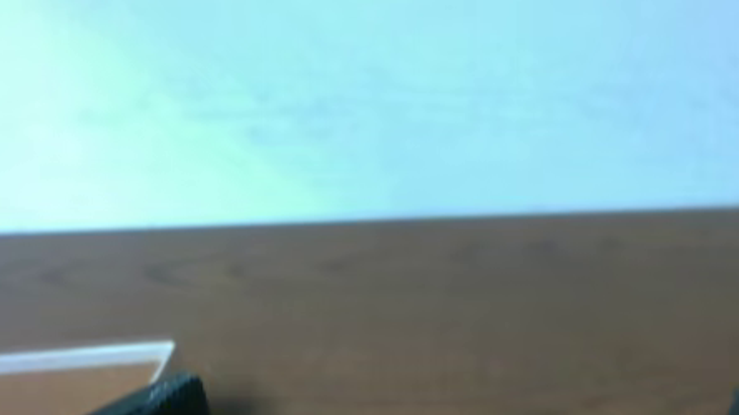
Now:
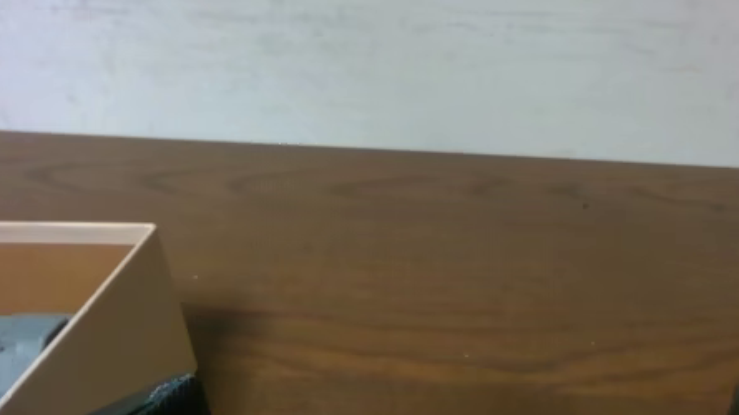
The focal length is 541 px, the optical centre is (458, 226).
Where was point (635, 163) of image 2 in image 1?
[605, 213]
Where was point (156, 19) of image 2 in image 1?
[153, 124]
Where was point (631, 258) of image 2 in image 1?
[604, 312]
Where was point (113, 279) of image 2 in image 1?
hidden
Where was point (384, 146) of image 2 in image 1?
[371, 218]
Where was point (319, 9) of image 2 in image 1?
[302, 103]
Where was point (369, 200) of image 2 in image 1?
[361, 275]
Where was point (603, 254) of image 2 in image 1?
[578, 311]
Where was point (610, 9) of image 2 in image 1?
[565, 80]
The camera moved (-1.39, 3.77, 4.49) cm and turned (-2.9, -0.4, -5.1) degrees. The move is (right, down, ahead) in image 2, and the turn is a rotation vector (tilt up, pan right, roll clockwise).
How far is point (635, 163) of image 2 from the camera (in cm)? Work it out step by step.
In image 1: (605, 213)
Lens distortion: small
With the camera's turn undone = (605, 213) rotated by (2.9, 0.4, 5.1) degrees = (611, 199)
Shift in y = 199 - 163 = 36 px
Pixels from centre = 199 - 226 = -27 px
Depth = (focal length * move down - pixels from centre * move ahead) / shift = (541 * 3.77 - (-27) * 4.49) / 36 = (2039.57 - (-121.23)) / 36 = 2160.8 / 36 = 60.0 cm
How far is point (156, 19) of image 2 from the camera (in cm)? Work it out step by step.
In image 1: (153, 124)
Lens distortion: small
With the camera's turn undone = (153, 124) rotated by (2.9, 0.4, 5.1) degrees = (166, 69)
Shift in y = 69 - 19 = 50 px
Pixels from centre = 69 - 226 = -157 px
Depth = (focal length * move down - pixels from centre * move ahead) / shift = (541 * 3.77 - (-157) * 4.49) / 50 = (2039.57 - (-704.93)) / 50 = 2744.5 / 50 = 54.9 cm
